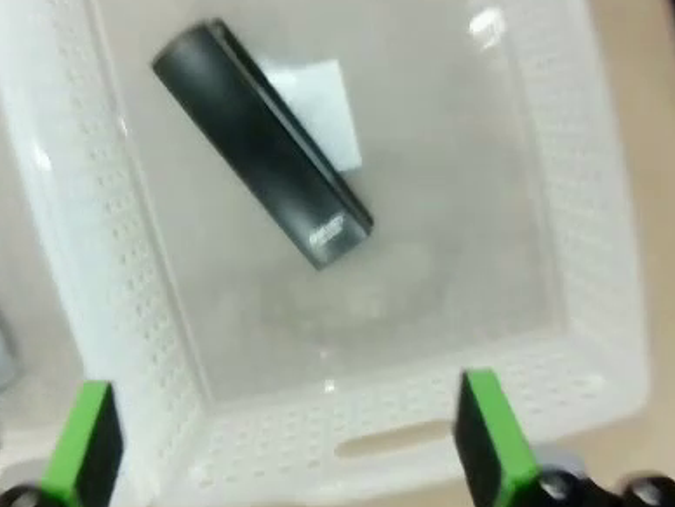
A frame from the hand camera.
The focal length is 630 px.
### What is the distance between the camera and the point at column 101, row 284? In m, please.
0.244

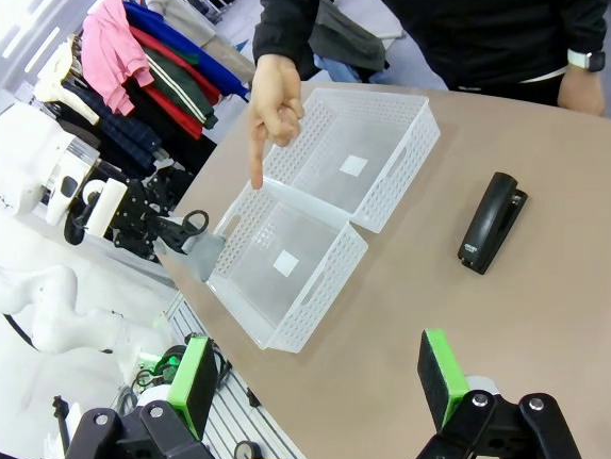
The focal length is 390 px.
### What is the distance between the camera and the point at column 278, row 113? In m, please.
0.485

